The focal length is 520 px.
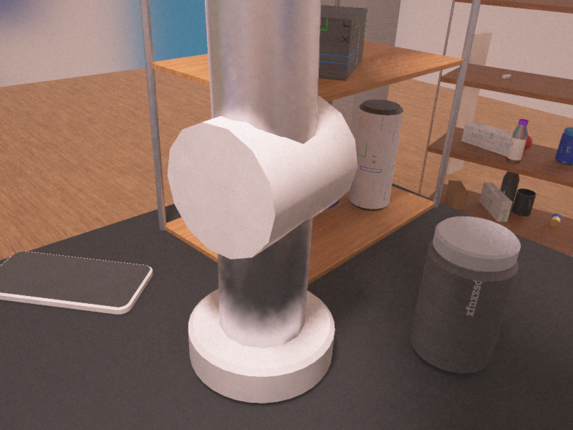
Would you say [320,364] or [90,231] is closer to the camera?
[320,364]

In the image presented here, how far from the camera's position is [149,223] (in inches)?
24.77

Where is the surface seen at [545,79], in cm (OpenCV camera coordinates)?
(93.0, -48.7, 185.7)

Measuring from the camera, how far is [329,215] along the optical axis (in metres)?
0.656

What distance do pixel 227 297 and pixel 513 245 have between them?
217mm

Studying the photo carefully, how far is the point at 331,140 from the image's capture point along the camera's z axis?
1.150 ft

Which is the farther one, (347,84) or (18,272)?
(18,272)

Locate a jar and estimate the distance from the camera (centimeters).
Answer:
[464,293], 38.7 centimeters

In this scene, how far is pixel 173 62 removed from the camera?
20.91 inches

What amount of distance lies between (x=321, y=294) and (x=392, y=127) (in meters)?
0.229

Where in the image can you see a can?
(375, 153)

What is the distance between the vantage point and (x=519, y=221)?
2.013 metres

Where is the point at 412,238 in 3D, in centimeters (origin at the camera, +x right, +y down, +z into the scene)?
(15.2, 2.8, 62.4)

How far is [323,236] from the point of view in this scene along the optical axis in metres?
0.607

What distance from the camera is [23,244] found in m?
2.233

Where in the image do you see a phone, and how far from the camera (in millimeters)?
(72, 282), 505 millimeters

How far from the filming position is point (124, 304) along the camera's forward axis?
0.477m

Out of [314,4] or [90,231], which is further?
[90,231]

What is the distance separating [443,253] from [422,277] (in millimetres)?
40

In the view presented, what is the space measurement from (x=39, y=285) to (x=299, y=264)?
27.8cm
